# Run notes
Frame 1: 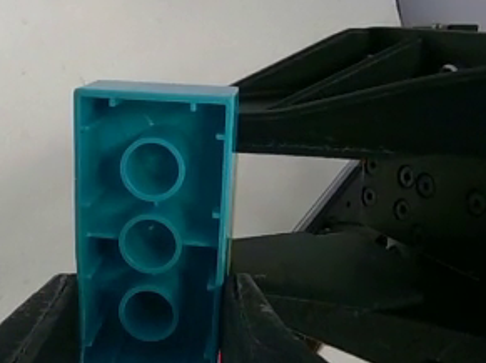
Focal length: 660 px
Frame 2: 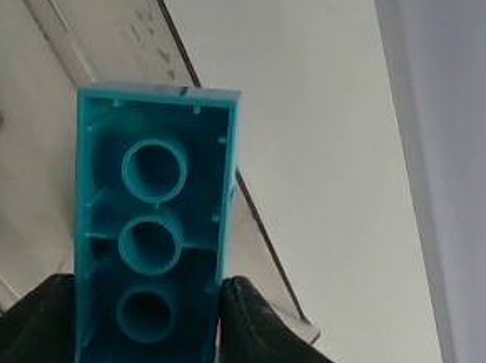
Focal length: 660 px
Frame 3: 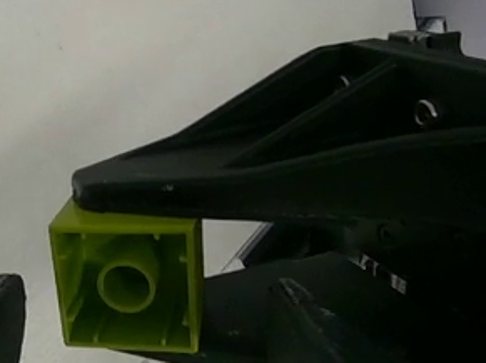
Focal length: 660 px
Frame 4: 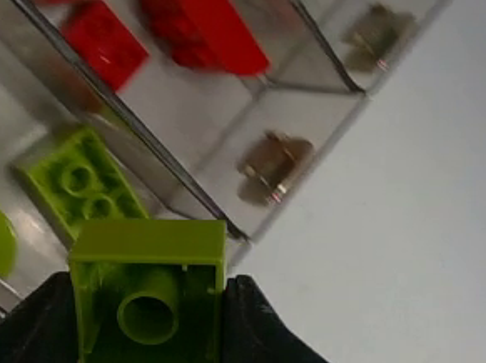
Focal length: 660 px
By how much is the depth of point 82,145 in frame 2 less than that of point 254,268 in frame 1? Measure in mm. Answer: 42 millimeters
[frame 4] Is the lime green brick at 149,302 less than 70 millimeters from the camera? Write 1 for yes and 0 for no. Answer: 0
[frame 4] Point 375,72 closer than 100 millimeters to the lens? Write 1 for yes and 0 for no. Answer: 0
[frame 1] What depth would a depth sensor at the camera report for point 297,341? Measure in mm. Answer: 103 millimeters
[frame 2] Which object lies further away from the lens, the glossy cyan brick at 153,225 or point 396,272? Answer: Point 396,272
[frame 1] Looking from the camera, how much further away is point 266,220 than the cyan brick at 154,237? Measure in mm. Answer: 414 millimeters
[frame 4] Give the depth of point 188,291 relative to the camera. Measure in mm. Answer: 138 millimeters
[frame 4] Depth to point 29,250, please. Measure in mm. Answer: 270 millimeters
